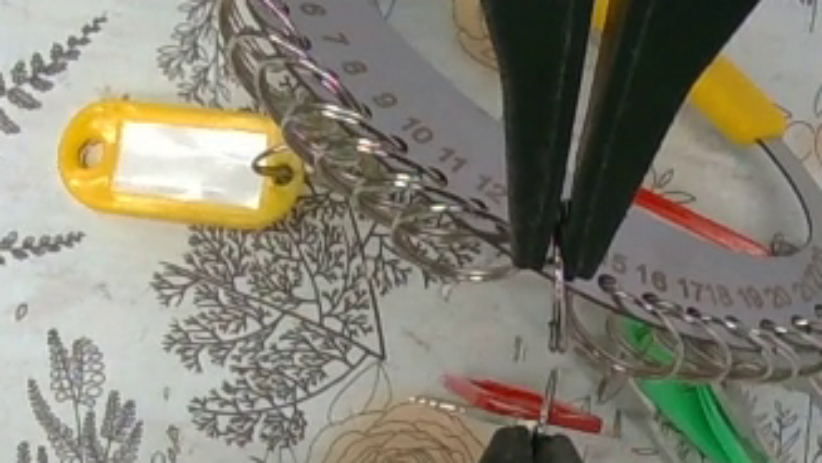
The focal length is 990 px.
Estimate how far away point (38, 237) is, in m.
0.188
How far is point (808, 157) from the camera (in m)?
0.230
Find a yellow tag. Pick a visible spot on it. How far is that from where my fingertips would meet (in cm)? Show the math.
Where the fingertips would meet: at (534, 459), depth ~ 14.9 cm
Yellow tag: at (137, 159), depth ~ 18.6 cm
Ahead = object depth - fingertip depth = 18.6 - 14.9 = 3.7 cm
Right of the fingertips ~ -7.6 cm
Down from the fingertips ~ -5.2 cm
Distance = sqrt(ahead**2 + right**2 + down**2) = sqrt(3.7**2 + (-7.6)**2 + (-5.2)**2) = 9.9 cm
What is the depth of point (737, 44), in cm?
22.6
